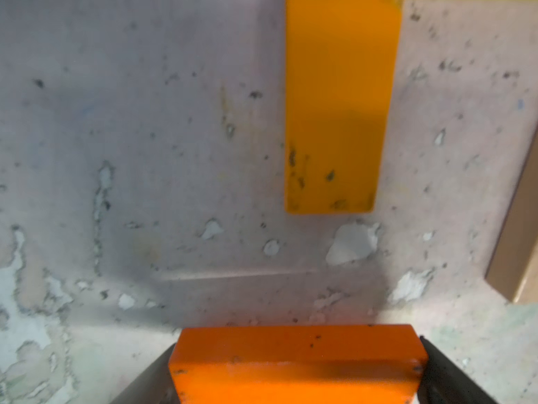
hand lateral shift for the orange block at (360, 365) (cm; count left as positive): -2.0
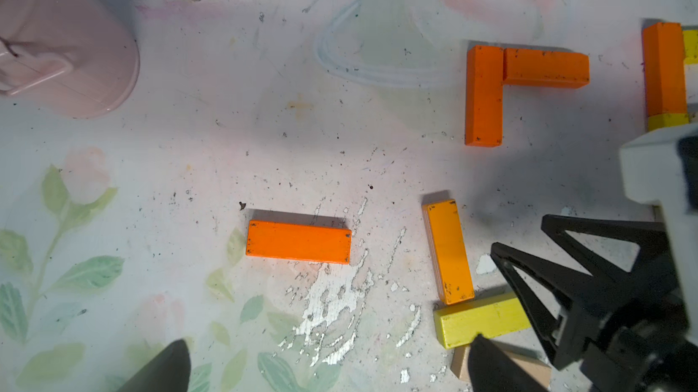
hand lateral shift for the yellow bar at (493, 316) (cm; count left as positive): -15.2
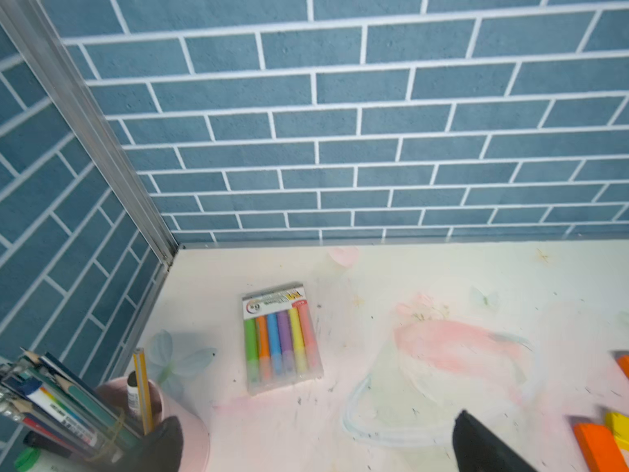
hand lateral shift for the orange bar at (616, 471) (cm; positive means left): -30.4
